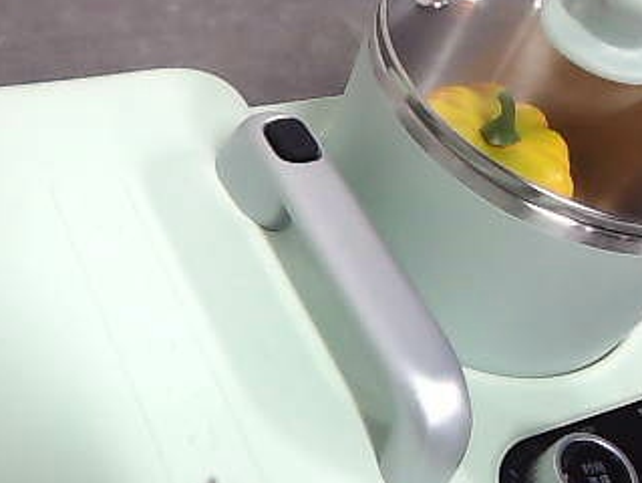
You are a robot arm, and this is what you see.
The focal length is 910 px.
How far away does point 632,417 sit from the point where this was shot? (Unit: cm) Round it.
37 cm

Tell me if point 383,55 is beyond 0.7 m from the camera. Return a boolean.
false

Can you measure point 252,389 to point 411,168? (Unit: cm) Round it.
10 cm

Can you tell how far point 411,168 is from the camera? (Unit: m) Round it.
0.33 m

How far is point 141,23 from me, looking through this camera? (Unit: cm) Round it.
54 cm

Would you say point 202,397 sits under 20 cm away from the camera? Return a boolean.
false

